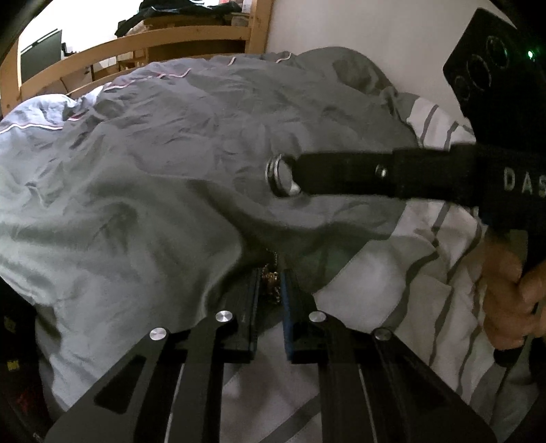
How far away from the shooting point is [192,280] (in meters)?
0.115

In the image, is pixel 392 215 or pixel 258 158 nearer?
pixel 392 215

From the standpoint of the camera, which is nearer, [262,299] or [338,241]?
[262,299]

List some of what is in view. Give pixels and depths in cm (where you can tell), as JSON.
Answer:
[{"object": "gold chain", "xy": [271, 278]}, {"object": "white striped sheet", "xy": [427, 273], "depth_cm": 13.8}, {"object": "ring", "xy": [281, 175]}, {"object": "grey duvet", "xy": [153, 153], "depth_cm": 17.4}]

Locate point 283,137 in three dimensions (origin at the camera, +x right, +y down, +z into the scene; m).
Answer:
(0.013, -0.096, 0.230)

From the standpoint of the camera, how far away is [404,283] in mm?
123

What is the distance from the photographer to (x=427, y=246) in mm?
142

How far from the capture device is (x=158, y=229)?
12.7 centimetres

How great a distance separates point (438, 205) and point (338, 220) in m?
0.145

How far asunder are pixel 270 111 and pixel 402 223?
22.8 cm

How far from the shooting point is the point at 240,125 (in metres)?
0.235

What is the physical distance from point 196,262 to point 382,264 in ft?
0.395

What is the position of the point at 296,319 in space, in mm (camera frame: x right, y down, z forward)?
(9, 38, 76)

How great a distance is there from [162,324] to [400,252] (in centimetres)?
16.5

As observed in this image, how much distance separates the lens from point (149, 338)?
0.061 meters

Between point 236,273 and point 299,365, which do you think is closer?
point 299,365

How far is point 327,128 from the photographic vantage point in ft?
0.843

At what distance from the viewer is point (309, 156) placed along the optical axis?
0.089 metres
